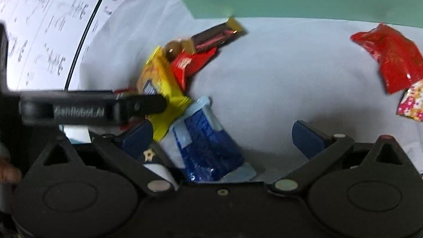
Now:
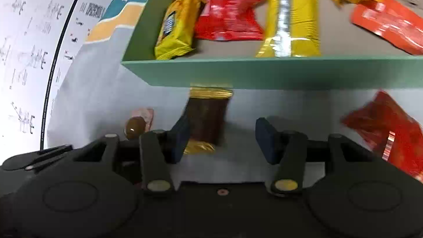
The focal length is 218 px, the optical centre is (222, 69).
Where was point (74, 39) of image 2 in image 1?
out of view
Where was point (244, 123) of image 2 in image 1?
[273, 39]
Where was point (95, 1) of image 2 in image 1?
out of view
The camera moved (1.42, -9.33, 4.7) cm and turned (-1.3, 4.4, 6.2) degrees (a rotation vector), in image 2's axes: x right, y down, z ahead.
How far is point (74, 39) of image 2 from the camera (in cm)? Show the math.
Same point in image 1: out of view, so can't triangulate
Estimated depth ≈ 42.9 cm
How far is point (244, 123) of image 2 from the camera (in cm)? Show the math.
Same point in image 1: (273, 39)
Lens distortion: small
With the camera's turn undone = (273, 39) rotated by (1.3, -4.4, -6.2) degrees = (252, 30)
Disparity in y = 30 - 123 = -93 px
Pixels from centre = 30 - 69 = -39 px
Depth = (focal length * move down - pixels from centre * move ahead) / disparity = (218 * (-9.33) - (-39) * 4.7) / (-93) = (-2033.94 - (-183.3)) / (-93) = -1850.64 / (-93) = 19.9 cm
